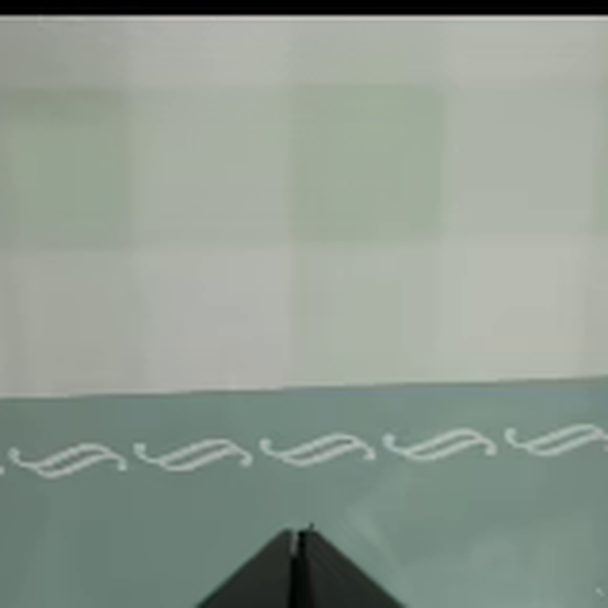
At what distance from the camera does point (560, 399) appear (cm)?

27.1 centimeters

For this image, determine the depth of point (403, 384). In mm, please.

265 millimeters

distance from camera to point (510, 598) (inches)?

11.2 inches

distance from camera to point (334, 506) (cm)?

27.3 centimeters

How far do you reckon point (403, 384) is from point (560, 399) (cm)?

5.0 centimeters

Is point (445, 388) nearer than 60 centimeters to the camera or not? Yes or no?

Yes

